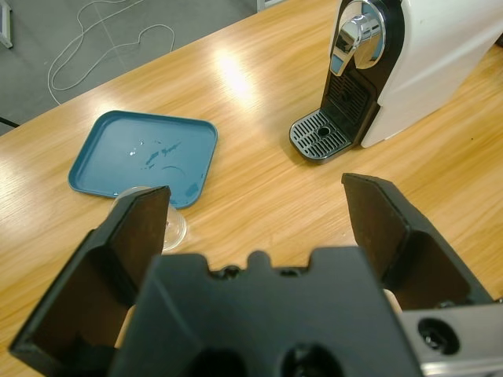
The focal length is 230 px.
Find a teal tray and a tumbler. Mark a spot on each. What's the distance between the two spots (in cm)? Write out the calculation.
Teal tray: at (145, 157), depth: about 41.0 cm
Tumbler: at (174, 228), depth: about 35.8 cm
Gap in the image plane: about 13.9 cm
Depth gap = 41.0 - 35.8 = 5.2 cm
Straight-line distance = sqrt(gap in the image plane^2 + depth gap^2) = sqrt(13.9^2 + 5.2^2) = 14.8 cm
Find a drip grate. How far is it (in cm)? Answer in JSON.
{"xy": [321, 136], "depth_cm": 37.4}
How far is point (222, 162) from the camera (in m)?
0.396
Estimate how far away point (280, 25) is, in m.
0.511
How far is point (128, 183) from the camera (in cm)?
39.4
